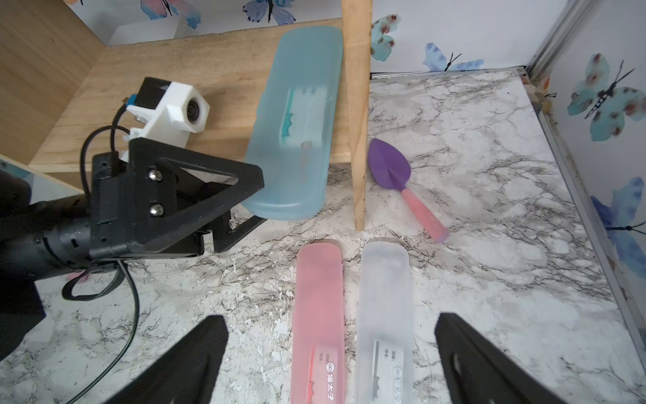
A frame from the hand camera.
Find the left/right offset of the purple trowel located at (391, 167) relative to the tips of the gripper. Reply in plain English.
Answer:
Something like 4.9 inches to the right.
Still short of the table white case located at (385, 297) after the jaws advance 4 inches straight ahead?
Answer:
yes
How far must you still advance to be level with the table pink case located at (317, 297)? Reply in plain English.
Answer:
7.2 inches.
Lateral offset, tool tip to the table pink case located at (317, 297)? Reply in plain English.
Answer:
Close to 0.5 inches to the left.
What is the depth gap between the gripper fingertips and the purple trowel located at (391, 167), along the approach direction only? Reply in plain English.
Answer:
13.9 inches forward.
